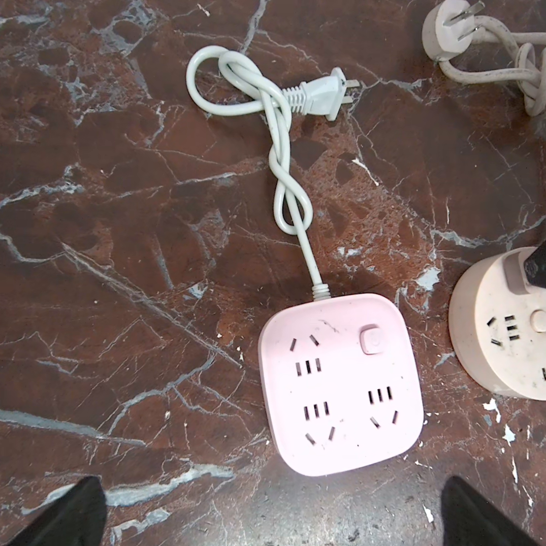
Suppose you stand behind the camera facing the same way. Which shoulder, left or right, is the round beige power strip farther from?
left
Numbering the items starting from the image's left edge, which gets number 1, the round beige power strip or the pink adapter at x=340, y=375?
the pink adapter
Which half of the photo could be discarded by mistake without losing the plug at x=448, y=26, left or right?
left
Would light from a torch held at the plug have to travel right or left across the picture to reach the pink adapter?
left
